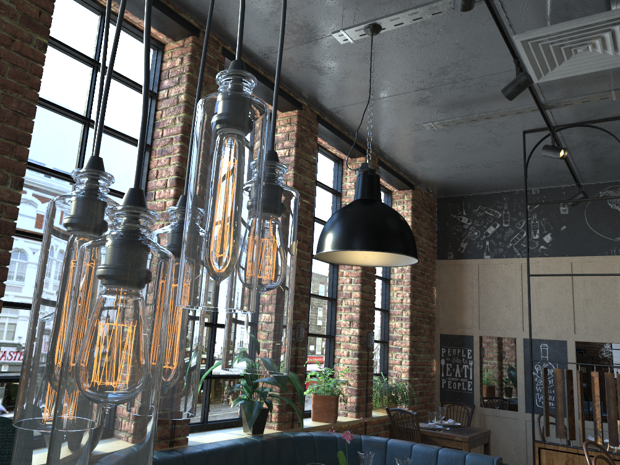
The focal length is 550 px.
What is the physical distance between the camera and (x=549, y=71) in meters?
2.91

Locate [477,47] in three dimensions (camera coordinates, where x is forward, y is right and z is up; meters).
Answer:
(3.54, 1.06, 1.17)

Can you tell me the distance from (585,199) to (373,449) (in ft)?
8.30

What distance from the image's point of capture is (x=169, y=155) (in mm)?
3142

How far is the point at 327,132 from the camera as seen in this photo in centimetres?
472

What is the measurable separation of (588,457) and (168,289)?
13.3ft

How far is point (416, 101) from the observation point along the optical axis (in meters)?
4.32

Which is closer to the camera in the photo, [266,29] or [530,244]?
[266,29]

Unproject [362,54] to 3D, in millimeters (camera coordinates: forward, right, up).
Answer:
(3656, 343, 1186)

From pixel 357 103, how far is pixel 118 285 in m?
4.17

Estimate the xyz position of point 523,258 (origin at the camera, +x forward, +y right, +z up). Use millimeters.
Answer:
(6328, 2356, -282)

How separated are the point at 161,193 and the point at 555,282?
466 cm

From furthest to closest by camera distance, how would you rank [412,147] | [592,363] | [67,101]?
[592,363] > [412,147] > [67,101]

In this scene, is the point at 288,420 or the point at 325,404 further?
the point at 325,404

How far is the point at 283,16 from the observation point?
703 mm

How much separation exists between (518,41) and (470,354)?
4484 mm

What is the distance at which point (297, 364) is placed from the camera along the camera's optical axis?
405cm

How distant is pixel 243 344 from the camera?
596 mm

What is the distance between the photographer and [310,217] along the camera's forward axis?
4322 mm

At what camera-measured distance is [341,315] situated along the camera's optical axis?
5087mm

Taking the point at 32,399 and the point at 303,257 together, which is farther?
the point at 303,257

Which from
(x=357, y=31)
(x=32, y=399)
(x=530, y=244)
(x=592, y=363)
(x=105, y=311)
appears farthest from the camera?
(x=530, y=244)

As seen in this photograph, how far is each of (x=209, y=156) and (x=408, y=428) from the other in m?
4.89
